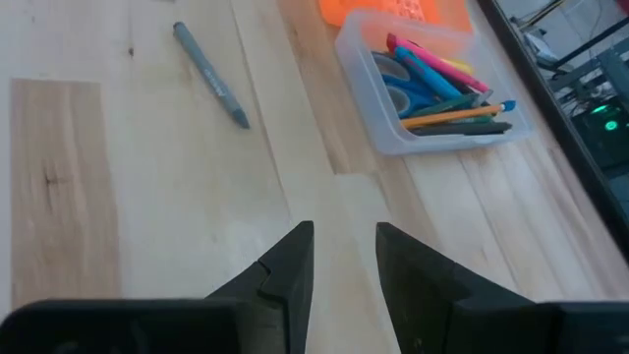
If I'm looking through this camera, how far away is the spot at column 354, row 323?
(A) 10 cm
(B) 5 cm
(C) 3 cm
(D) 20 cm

(D)

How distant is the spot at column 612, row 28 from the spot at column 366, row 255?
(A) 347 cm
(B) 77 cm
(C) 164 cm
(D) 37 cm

(A)

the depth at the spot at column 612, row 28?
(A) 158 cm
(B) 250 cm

(B)

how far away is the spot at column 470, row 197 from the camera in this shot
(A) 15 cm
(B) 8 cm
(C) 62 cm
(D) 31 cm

(D)

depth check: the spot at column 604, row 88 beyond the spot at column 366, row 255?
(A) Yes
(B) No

(A)

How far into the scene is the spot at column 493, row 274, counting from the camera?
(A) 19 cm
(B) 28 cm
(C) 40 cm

(B)

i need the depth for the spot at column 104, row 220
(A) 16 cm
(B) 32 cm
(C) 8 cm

(A)

